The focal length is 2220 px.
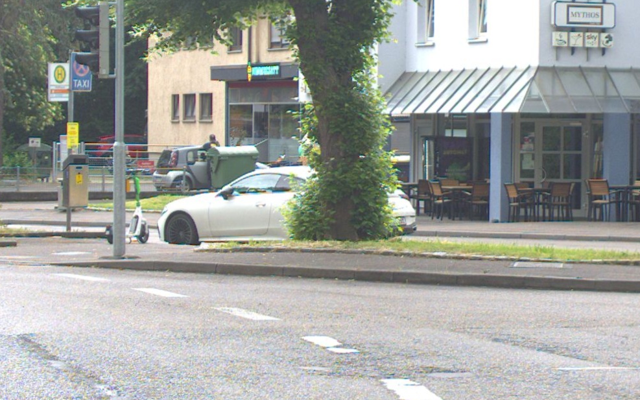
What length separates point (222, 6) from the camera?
3022cm

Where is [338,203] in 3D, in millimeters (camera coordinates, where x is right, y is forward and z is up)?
(245, 30407, -57)

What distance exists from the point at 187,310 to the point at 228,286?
3632mm

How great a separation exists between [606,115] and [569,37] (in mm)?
4767

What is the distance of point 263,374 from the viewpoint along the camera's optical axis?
1455 cm

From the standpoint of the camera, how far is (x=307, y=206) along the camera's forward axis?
30.6m

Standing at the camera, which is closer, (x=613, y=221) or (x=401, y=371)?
(x=401, y=371)

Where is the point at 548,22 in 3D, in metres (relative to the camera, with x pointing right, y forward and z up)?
(4.95, 47.95, 3.81)

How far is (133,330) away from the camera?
1767 cm

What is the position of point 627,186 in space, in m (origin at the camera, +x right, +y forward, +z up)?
(6.40, 46.22, 0.29)

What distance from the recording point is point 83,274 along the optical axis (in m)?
26.0

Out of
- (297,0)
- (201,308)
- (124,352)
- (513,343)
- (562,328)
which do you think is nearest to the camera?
(124,352)

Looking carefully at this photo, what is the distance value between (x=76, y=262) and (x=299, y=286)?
5620 millimetres

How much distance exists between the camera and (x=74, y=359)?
1538 centimetres

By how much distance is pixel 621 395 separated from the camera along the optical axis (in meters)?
13.7

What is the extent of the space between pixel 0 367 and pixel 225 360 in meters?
1.62

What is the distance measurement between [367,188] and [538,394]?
16662mm

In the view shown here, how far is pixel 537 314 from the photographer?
20319 mm

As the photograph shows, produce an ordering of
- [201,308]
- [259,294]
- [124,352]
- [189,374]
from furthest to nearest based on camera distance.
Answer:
[259,294] > [201,308] > [124,352] > [189,374]

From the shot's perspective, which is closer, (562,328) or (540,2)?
(562,328)

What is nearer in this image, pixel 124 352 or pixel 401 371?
pixel 401 371

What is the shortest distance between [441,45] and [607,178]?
504cm

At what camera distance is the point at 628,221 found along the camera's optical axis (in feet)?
151
